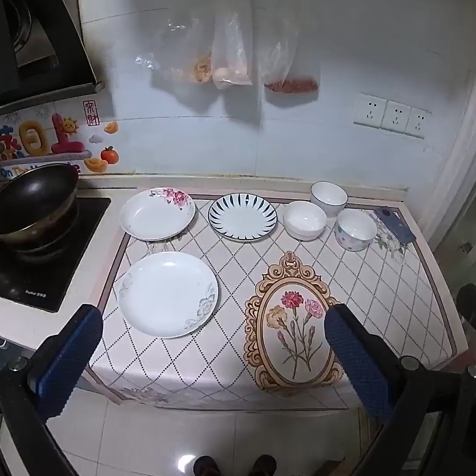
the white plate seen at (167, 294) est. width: 20.6 cm
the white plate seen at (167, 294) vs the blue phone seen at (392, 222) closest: The white plate
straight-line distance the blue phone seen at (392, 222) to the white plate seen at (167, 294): 66.6 cm
